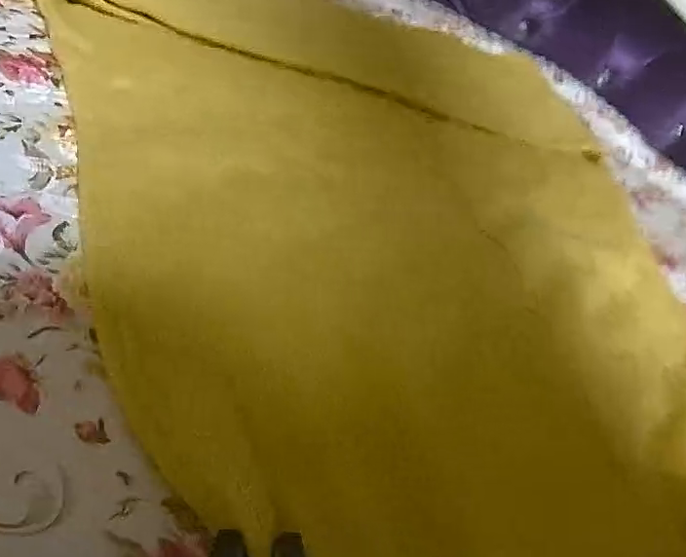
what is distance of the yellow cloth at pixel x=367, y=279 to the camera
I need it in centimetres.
25.5
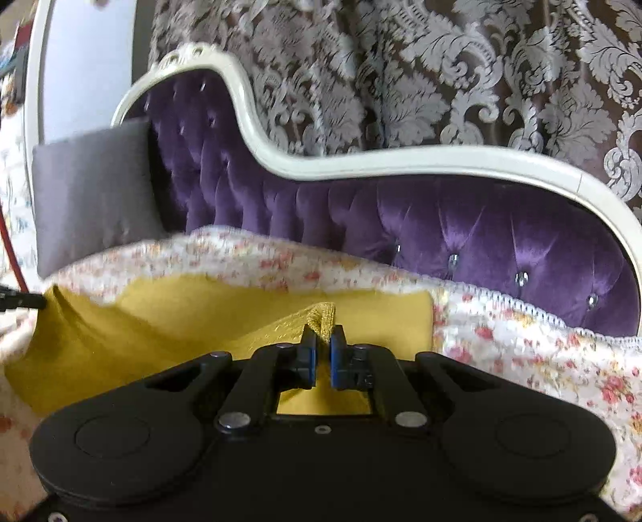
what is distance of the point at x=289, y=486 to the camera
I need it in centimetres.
3.9
